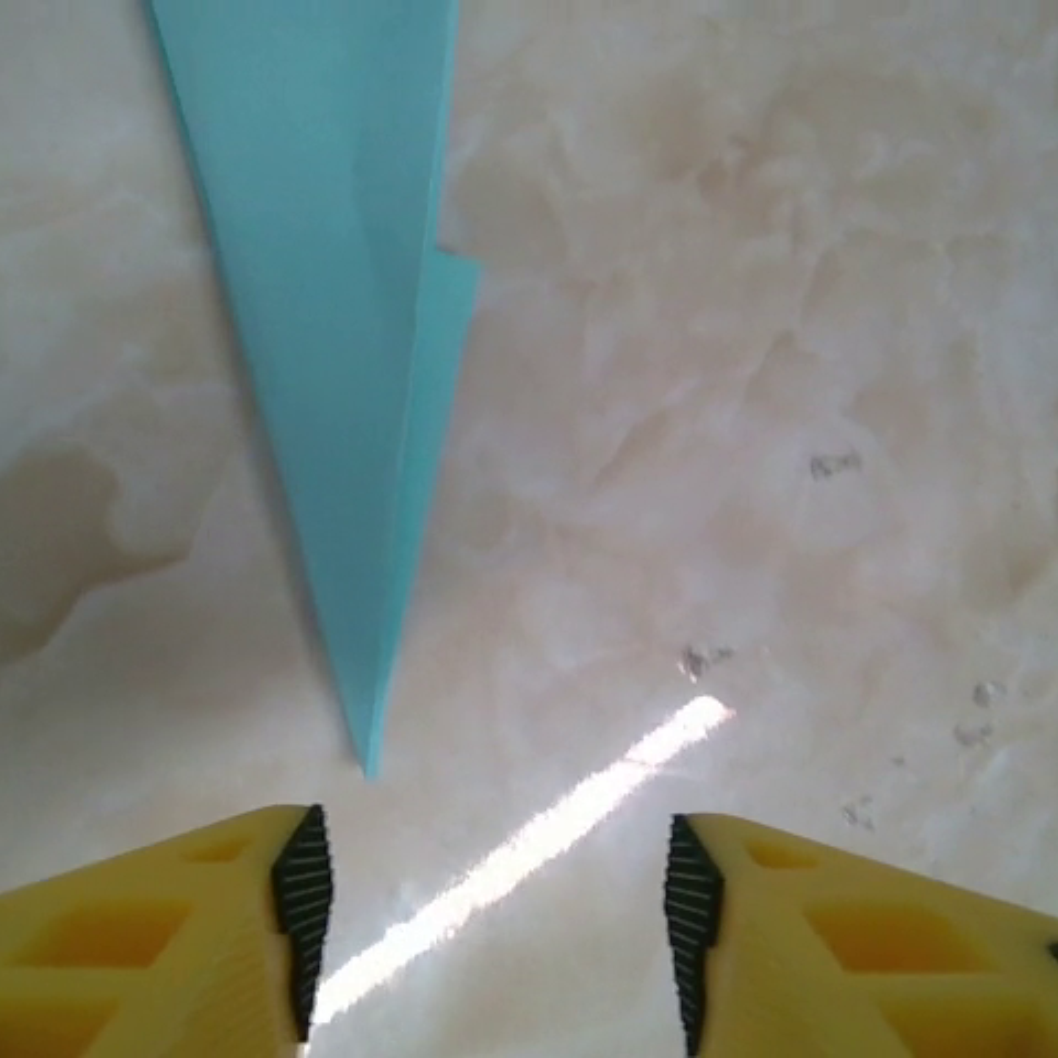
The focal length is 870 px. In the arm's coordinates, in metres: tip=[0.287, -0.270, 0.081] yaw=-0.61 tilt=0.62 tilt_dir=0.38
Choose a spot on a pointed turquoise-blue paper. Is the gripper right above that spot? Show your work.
Pointed turquoise-blue paper: at (314, 100)
Where the gripper would land: (360, 744)
Offset right in the image ≈ -0.012 m
Offset up in the image ≈ 0.116 m
Image right, in the arm's axes = (cos(yaw), sin(yaw)) = (cos(-0.61), sin(-0.61)) = (0.820, -0.573)
Image up, in the arm's axes = (-sin(yaw), cos(yaw)) = (0.573, 0.820)
Move = offset right × image right + offset up × image up = -0.012 × (0.820, -0.573) + 0.116 × (0.573, 0.820) = (0.057, 0.102) m
Target = tip + move = (0.287, -0.270) + (0.057, 0.102) = (0.344, -0.168) m
Distance to move = √(0.057² + 0.102²) = 0.117 m
Lined up (within 0.02 m)? 0.117 ≥ 0.02, so no
